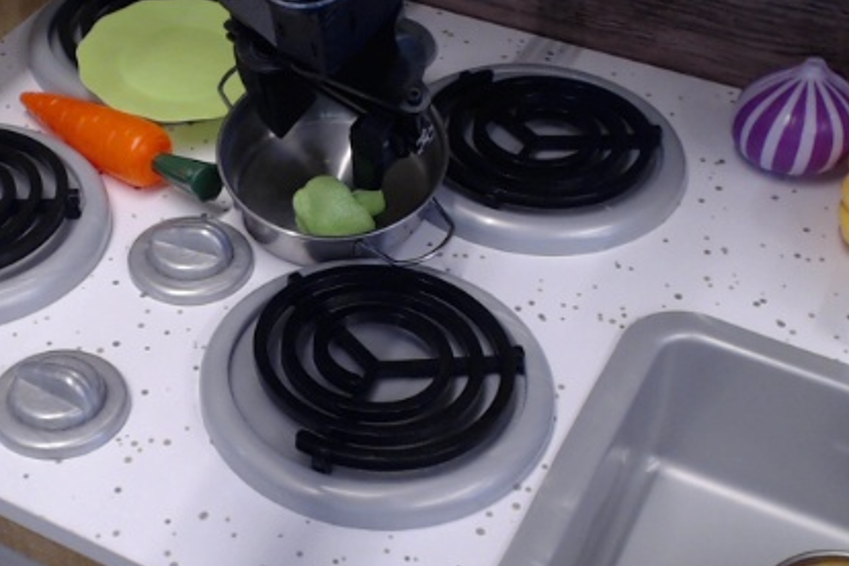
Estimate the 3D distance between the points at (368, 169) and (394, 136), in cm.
2.2
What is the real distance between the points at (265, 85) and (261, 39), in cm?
2.1
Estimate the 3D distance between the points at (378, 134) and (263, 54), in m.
0.064
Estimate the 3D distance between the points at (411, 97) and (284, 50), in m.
0.055
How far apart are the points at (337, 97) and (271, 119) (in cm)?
5.1
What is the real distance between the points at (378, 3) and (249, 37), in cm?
6.1
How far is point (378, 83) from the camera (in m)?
0.474
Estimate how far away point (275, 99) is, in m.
0.536
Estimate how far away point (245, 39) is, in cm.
50.9
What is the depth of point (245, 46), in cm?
50.8
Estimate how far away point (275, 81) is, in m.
0.527
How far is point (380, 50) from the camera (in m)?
0.480
